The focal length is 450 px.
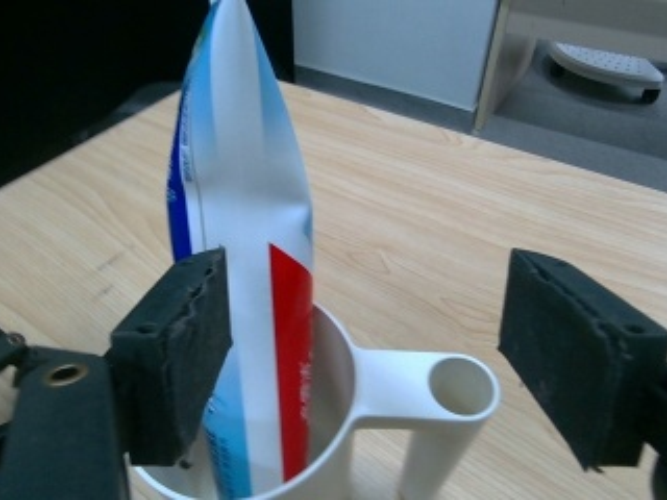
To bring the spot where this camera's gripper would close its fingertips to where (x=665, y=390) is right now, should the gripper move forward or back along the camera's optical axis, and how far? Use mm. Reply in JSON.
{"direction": "back", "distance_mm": 47}

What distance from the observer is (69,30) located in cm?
126.2

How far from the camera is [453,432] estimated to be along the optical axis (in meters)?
0.135

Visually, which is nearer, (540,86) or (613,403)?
(613,403)

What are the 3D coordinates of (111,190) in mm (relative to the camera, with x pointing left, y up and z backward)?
(183, 49, -370)

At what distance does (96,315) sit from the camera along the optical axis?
0.282 meters

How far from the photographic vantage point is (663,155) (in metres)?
1.397

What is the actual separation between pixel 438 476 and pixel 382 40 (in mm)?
1591

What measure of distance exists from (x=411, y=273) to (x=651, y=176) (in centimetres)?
137.0

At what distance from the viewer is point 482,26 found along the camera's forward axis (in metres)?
1.339

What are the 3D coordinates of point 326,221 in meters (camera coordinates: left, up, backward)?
(0.005, 0.021, -0.336)

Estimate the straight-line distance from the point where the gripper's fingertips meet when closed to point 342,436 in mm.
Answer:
49

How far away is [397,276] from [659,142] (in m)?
1.563

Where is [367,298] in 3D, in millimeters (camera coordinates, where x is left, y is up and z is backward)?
(-21, -31, -284)

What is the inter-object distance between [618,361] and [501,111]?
1716mm

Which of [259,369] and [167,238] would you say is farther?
[167,238]

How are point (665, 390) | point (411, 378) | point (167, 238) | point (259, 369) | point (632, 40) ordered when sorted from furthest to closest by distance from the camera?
point (632, 40), point (167, 238), point (411, 378), point (259, 369), point (665, 390)

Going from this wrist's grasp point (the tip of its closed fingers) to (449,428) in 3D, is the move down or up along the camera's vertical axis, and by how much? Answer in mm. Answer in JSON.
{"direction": "down", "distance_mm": 46}

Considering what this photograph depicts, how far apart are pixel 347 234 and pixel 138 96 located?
4.978 feet

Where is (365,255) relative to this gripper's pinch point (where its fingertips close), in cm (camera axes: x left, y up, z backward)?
(-1.4, 0.3, -19.9)

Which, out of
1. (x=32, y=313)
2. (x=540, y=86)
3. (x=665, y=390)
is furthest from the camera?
(x=540, y=86)

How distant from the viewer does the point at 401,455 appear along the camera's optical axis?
0.716ft

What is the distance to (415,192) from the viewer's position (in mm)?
357

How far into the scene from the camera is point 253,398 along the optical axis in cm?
11.7

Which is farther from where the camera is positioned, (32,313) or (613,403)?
(32,313)

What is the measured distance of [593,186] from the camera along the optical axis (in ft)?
1.175

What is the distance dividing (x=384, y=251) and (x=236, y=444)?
0.205 m
